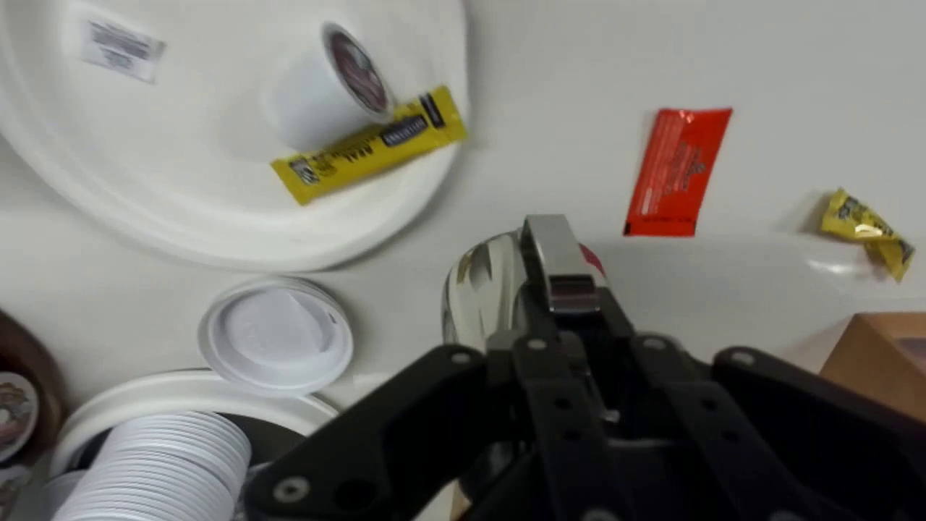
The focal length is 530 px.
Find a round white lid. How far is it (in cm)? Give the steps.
Location: (275, 333)
Opposite edges: (197, 333), (354, 340)
Size in the image = √((354 − 197)² + (340 − 333)²) = 157 px
Real size ≈ 9.6 cm
Depth = focal length × real size / size in the image = 530 × 9.6 / 157 = 32.4 cm
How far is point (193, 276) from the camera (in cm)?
32.9
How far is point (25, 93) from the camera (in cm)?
25.7
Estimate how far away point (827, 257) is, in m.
0.38
